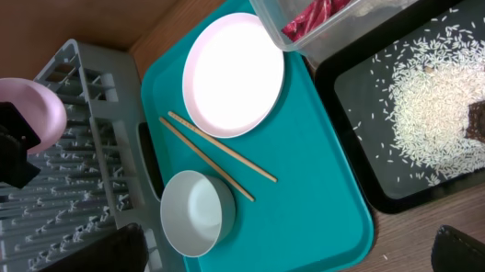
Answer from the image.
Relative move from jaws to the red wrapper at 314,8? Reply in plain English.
2.6 cm to the right, 5.8 cm up and 27.2 cm forward to get there.
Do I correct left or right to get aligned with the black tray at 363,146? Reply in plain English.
That's right.
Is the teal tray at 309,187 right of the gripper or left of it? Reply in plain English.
Right.
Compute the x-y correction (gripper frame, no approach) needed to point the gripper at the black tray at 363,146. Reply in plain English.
To center the black tray at 363,146 on the tool axis, the gripper moves 8.8 cm to the right and 9.4 cm down.
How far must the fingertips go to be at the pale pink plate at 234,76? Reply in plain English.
My estimate: 38.6 cm.
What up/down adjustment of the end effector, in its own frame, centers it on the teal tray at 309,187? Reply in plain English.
The up/down offset of the teal tray at 309,187 from the tool axis, in the tool frame, is 15.7 cm down.
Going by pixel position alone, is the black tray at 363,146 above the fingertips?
Yes.
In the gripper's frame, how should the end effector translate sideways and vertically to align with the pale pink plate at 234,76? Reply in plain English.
In the end effector's frame, pointing the fingers straight at the pale pink plate at 234,76 calls for a shift of 8.5 cm to the left and 4.2 cm down.
